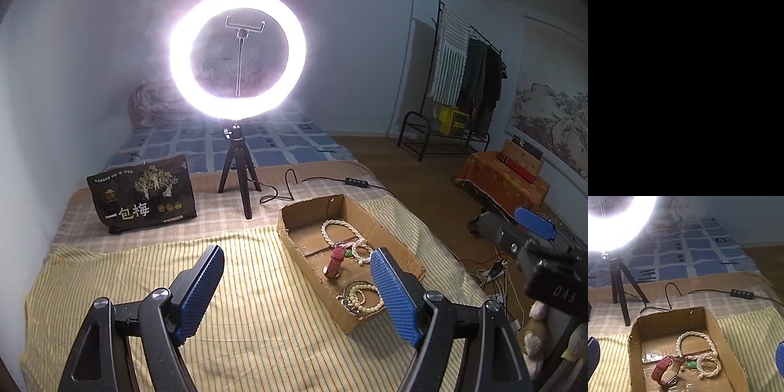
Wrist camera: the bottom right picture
Point 739,369 appears at a camera distance of 328 millimeters.
The cardboard box @ 739,367 sits 331 millimeters from the camera.
Of the small green pendant @ 691,364 and point 602,297, the one in front from the camera's view is the small green pendant @ 691,364.
The distance from the camera to the red watch strap @ 659,372 is 347 millimeters.
A straight line from the red watch strap @ 659,372 to the cardboard box @ 739,367 would be 134 millimeters long.
From where the picture was taken, point 779,214 is about 1696 millimeters away.
Between point 709,375 and point 748,220, the nearer to the camera turns out to be point 709,375.
The distance from the camera to point 600,218 is 454 millimeters.
